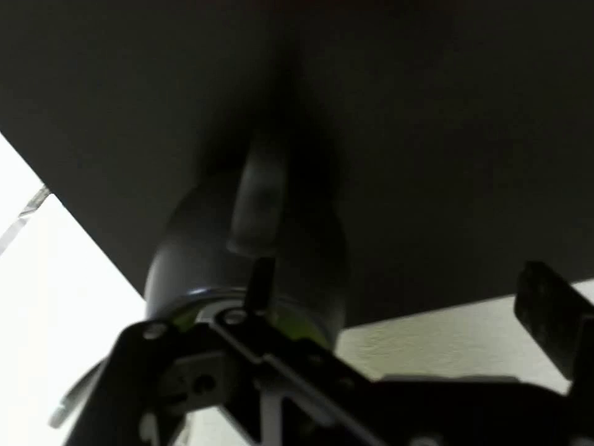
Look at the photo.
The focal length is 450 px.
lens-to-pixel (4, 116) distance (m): 0.259
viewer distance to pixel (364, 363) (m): 0.401
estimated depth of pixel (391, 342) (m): 0.382
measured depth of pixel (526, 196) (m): 0.286
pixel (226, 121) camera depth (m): 0.257
